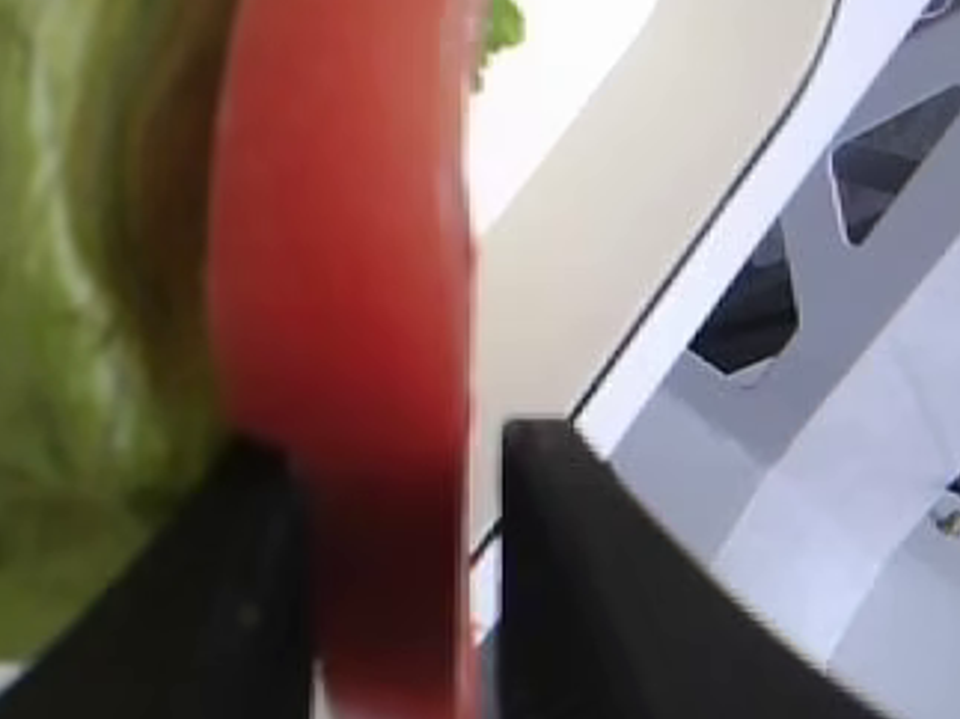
- What's the planar correction from the current tool axis to the lettuce near x=13, y=141? Tell me briefly.
- The offset is 28 mm left and 36 mm up.
- In its own camera frame, must the tool tip rise or drop to point straight at the tomato slice near x=355, y=141? Tell me briefly.
- The gripper should go up.
- Give the horizontal offset in the image from the fingertips to the tomato slice near x=355, y=141. Tell me briefly.
- My estimate is 4 mm left.
- Estimate how far from the lens the lettuce near x=13, y=141 is. Tell me briefly.
- The lettuce near x=13, y=141 sits about 103 mm away.
